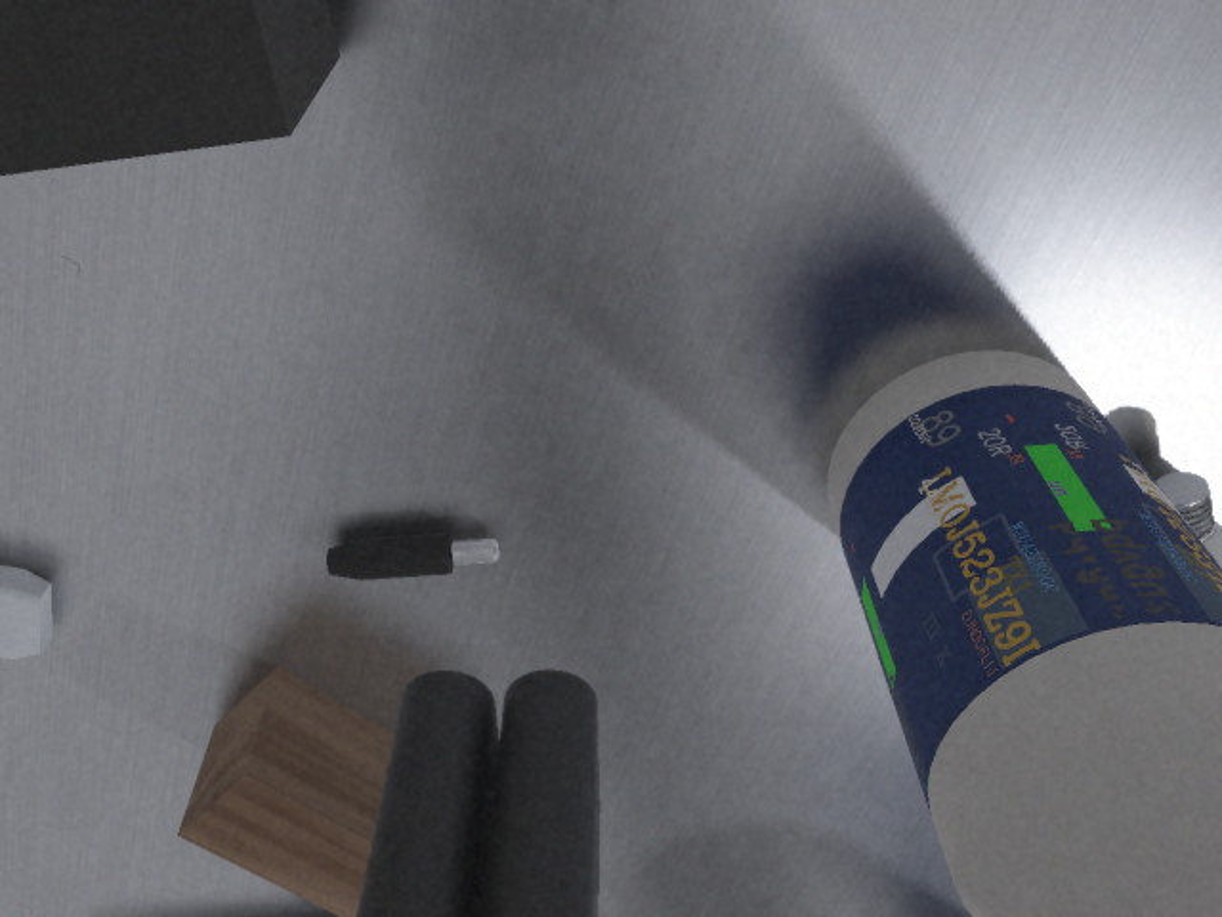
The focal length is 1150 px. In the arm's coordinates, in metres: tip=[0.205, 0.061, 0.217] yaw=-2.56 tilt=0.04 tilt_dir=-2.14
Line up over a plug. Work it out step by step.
Plug: at (407, 556)
Where the gripper would land: (536, 172)
Offset right in the image ≈ -0.034 m
Offset up in the image ≈ -0.086 m
Image right, in the arm's axes = (cos(yaw), sin(yaw)) = (cos(-2.56), sin(-2.56)) = (-0.836, -0.549)
Image up, in the arm's axes = (-sin(yaw), cos(yaw)) = (0.549, -0.836)
Move = offset right × image right + offset up × image up = -0.034 × (-0.836, -0.549) + (-0.086) × (0.549, -0.836) = (-0.019, 0.091) m
Target = tip + move = (0.205, 0.061) + (-0.019, 0.091) = (0.186, 0.152) m
Distance to move = √((-0.019)² + 0.091²) = 0.093 m
Already lined up (within 0.02 m)? 0.093 ≥ 0.02, so no
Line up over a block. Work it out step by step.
Block: at (293, 791)
Where the gripper would land: (536, 172)
Offset right in the image ≈ -0.062 m
Offset up in the image ≈ -0.134 m
Image right, in the arm's axes = (cos(yaw), sin(yaw)) = (cos(-2.56), sin(-2.56)) = (-0.836, -0.549)
Image up, in the arm's axes = (-sin(yaw), cos(yaw)) = (0.549, -0.836)
Move = offset right × image right + offset up × image up = -0.062 × (-0.836, -0.549) + (-0.134) × (0.549, -0.836) = (-0.022, 0.146) m
Target = tip + move = (0.205, 0.061) + (-0.022, 0.146) = (0.183, 0.207) m
Distance to move = √((-0.022)² + 0.146²) = 0.148 m
Already lined up (within 0.02 m)? 0.148 ≥ 0.02, so no
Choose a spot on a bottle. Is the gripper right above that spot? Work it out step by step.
Bottle: at (1039, 640)
Where the gripper would land: (536, 172)
Offset right in the image ≈ 0.077 m
Offset up in the image ≈ -0.047 m
Image right, in the arm's axes = (cos(yaw), sin(yaw)) = (cos(-2.56), sin(-2.56)) = (-0.836, -0.549)
Image up, in the arm's axes = (-sin(yaw), cos(yaw)) = (0.549, -0.836)
Move = offset right × image right + offset up × image up = 0.077 × (-0.836, -0.549) + (-0.047) × (0.549, -0.836) = (-0.090, -0.003) m
Target = tip + move = (0.205, 0.061) + (-0.090, -0.003) = (0.115, 0.058) m
Distance to move = √((-0.090)² + (-0.003)²) = 0.090 m
Lined up (within 0.02 m)? 0.090 ≥ 0.02, so no
